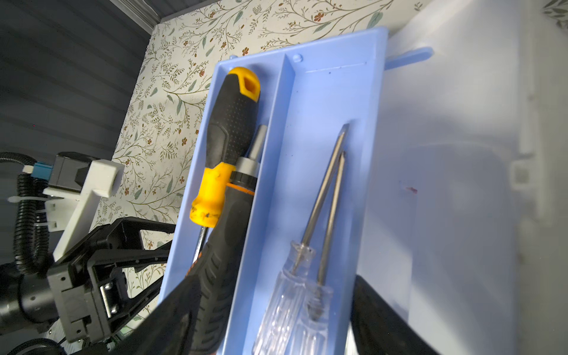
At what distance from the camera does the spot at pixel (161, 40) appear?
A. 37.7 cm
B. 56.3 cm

B.

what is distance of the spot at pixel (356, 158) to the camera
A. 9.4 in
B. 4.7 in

B.

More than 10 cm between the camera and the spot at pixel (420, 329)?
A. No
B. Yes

B.

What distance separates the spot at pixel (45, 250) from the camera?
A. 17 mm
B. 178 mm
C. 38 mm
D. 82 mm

B.

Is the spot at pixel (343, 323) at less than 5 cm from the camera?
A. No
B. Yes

A.

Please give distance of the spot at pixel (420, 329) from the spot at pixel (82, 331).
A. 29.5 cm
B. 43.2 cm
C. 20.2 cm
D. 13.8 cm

A.

